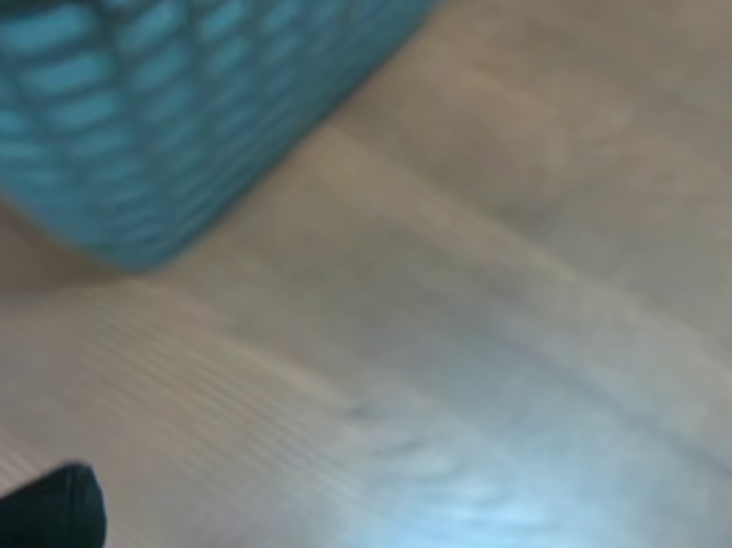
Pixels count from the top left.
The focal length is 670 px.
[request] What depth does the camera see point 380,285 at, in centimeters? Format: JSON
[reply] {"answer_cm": 44.4}
